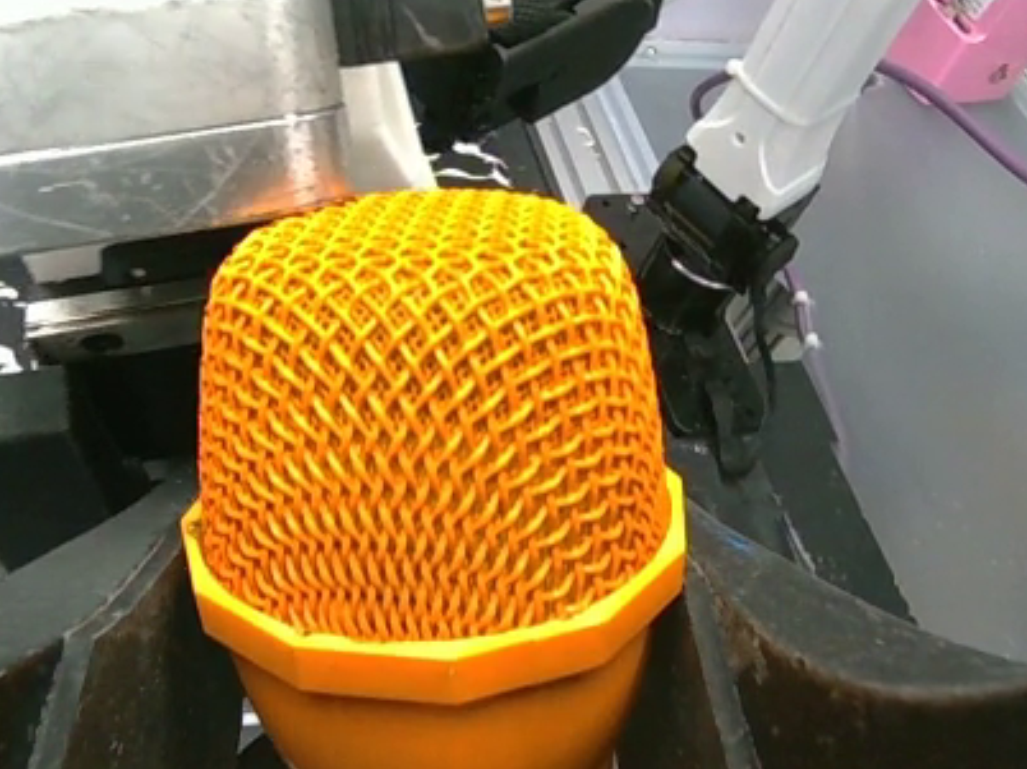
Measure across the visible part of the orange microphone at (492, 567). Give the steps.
Physical size ≈ 4.6 cm
Endpoints: (190, 567), (683, 567)
Size in the image = 683 - 190 = 493 px
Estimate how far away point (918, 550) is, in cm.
61.4
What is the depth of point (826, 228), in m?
0.777
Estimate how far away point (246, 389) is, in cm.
8.7
